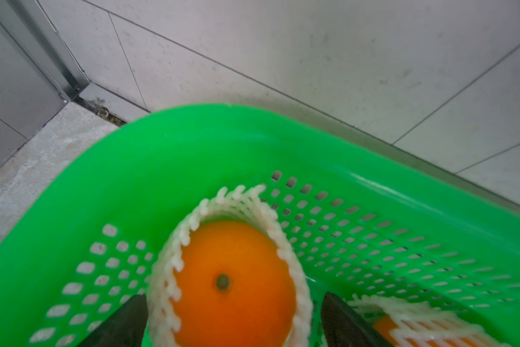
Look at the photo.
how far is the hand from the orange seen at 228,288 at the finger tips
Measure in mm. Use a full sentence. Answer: From the end effector fingertips to the orange seen at 228,288 it is 11 millimetres.
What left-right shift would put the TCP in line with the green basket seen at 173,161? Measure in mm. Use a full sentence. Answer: The side-to-side move that centers the gripper on the green basket seen at 173,161 is 27 millimetres left.
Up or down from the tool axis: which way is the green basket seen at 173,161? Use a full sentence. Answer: In gripper coordinates, pointing straight at the green basket seen at 173,161 requires the gripper to move up.
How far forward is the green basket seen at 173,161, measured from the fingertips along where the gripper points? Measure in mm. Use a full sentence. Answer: Only counting the approach direction, the green basket seen at 173,161 is forward of the fingertip plane by 19 millimetres.
